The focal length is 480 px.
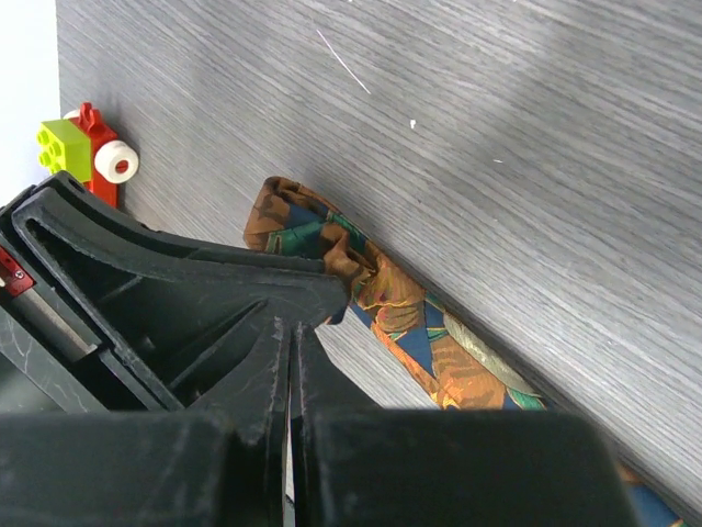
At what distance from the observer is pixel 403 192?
0.670ft

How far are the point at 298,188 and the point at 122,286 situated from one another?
0.331 ft

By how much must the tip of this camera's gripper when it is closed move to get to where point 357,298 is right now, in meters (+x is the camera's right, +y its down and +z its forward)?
(0.021, -0.004, 0.073)

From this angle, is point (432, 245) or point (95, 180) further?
point (95, 180)

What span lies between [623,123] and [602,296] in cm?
5.8

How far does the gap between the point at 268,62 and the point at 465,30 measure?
9.7 centimetres

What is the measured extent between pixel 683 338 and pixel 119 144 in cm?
31.6

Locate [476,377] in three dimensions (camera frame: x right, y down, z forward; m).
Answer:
(0.050, 0.046, 0.196)

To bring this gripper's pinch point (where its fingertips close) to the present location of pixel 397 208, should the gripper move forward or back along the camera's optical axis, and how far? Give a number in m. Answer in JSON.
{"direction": "forward", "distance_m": 0.060}

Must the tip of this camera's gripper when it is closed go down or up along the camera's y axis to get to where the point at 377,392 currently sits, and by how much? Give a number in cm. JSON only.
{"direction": "down", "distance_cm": 4.9}

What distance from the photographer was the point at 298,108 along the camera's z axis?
22.1cm

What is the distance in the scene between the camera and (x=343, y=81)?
0.665ft

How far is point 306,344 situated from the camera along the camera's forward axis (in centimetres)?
11.7

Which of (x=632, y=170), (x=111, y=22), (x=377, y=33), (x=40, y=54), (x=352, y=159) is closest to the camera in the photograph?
(x=632, y=170)

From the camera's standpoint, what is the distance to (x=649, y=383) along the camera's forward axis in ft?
0.57

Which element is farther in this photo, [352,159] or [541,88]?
[352,159]

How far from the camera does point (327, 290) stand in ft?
0.63

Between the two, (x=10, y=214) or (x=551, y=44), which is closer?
(x=10, y=214)

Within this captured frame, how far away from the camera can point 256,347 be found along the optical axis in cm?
11.3

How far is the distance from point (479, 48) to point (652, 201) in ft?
0.24

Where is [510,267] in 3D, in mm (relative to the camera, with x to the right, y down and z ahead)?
(60, 2, 188)

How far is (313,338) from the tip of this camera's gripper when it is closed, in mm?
28

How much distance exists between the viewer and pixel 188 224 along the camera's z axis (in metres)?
0.31

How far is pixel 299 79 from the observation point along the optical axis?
0.21m

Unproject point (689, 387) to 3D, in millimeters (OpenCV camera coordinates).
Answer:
(110, 40, 166)

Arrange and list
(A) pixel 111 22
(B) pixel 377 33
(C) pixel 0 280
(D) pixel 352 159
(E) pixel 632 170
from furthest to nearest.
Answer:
(A) pixel 111 22 > (D) pixel 352 159 > (B) pixel 377 33 > (E) pixel 632 170 > (C) pixel 0 280

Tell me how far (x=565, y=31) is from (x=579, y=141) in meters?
0.03
